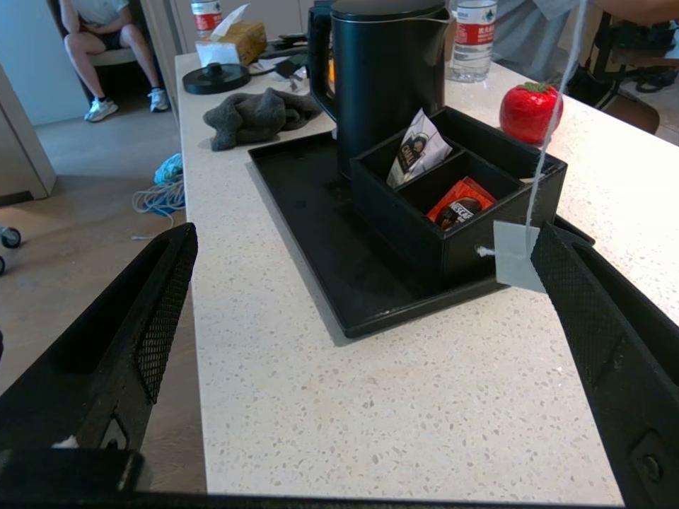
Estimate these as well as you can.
Operator: Say the depth of the surface at (170, 116). Answer in a sentence.
Robot: The distance between the lens and the surface at (170, 116) is 306.6 cm.
Operator: What's the distance to the white packet seen at (419, 149) from the camera position? Answer in a sentence.
Robot: Measured from the camera, the white packet seen at (419, 149) is 45.9 cm away.
Operator: How much more distant from the viewpoint is the grey cloth seen at (259, 116) than the red packet seen at (461, 201)? Answer in a sentence.
Robot: The additional distance from the camera to the grey cloth seen at (259, 116), beyond the red packet seen at (461, 201), is 24.9 cm.
Operator: Find the distance between the black kettle seen at (387, 71) and the red packet seen at (461, 201). Answer in a sentence.
Robot: Measured point to point, the black kettle seen at (387, 71) and the red packet seen at (461, 201) are 16.1 cm apart.
Operator: Which lies at a shorter distance from the camera: the black tray seen at (316, 233) or the surface at (550, 42)? Answer in a sentence.
Robot: When the black tray seen at (316, 233) and the surface at (550, 42) are compared by distance to the camera, the closer is the black tray seen at (316, 233).
